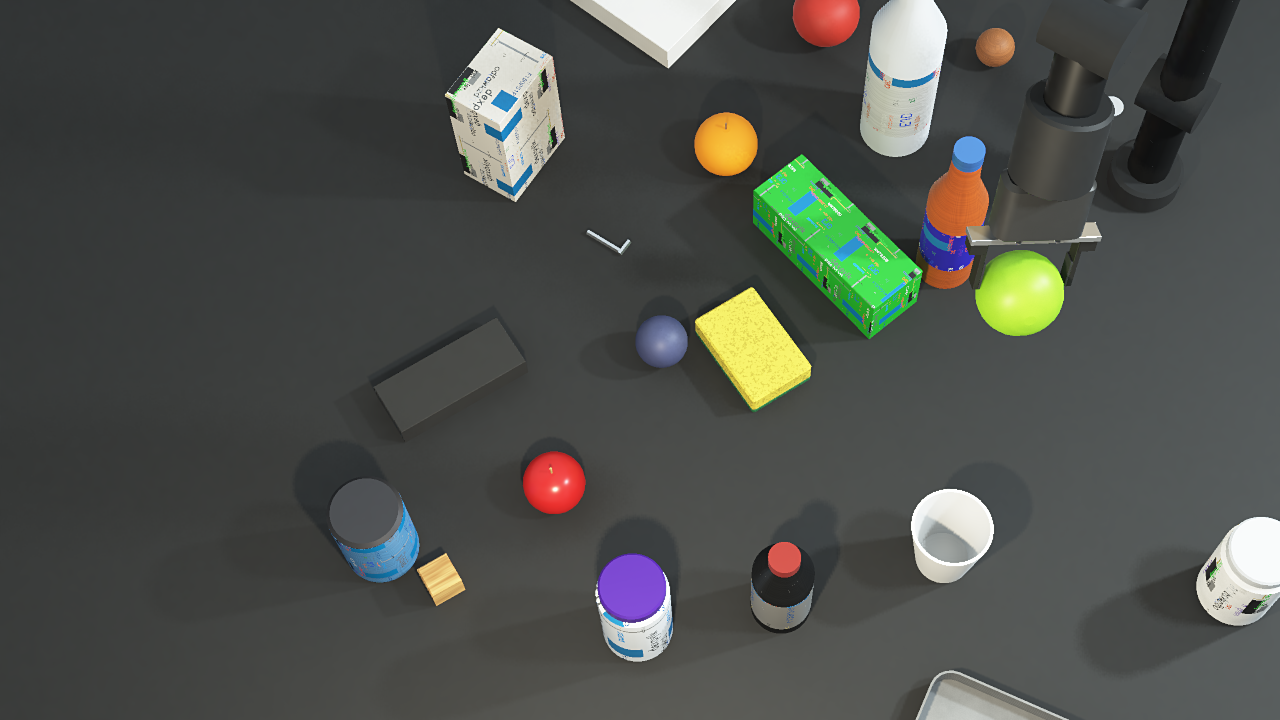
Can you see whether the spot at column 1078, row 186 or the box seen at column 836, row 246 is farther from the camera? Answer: the box seen at column 836, row 246
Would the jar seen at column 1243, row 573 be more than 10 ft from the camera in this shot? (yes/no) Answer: no
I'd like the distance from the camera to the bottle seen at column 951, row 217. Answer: 6.0 ft
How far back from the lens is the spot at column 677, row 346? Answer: 6.2 ft
